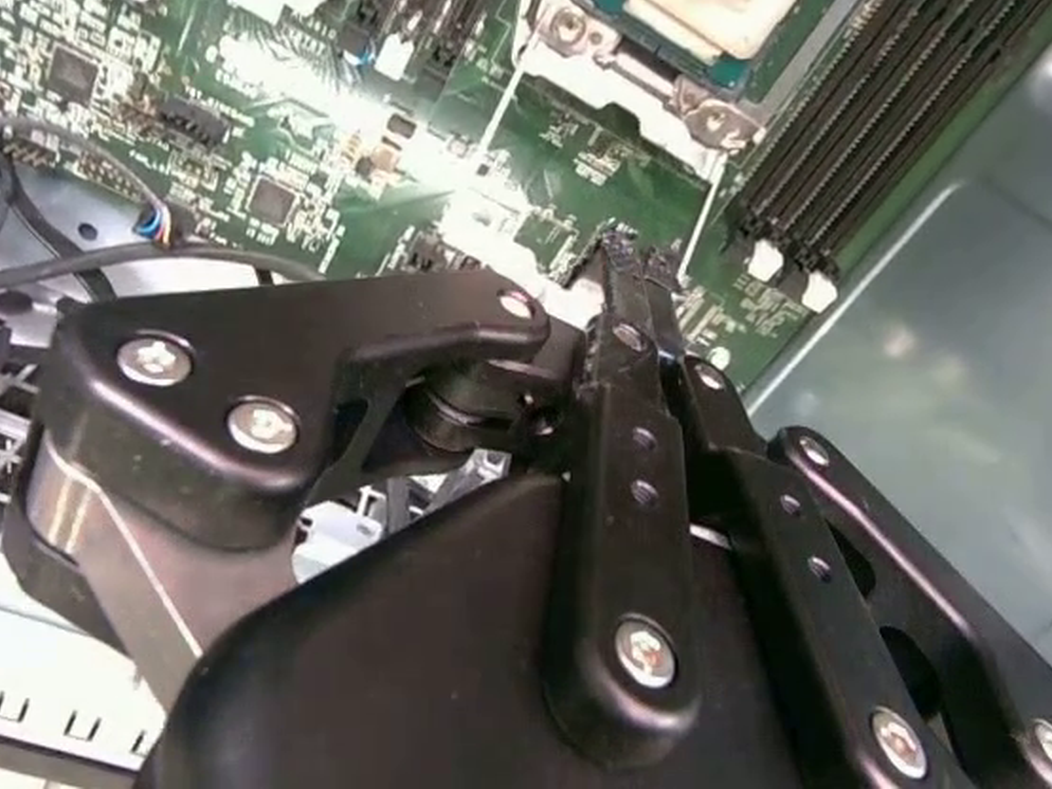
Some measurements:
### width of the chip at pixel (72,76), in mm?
12 millimetres

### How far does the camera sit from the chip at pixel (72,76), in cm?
19.8 centimetres

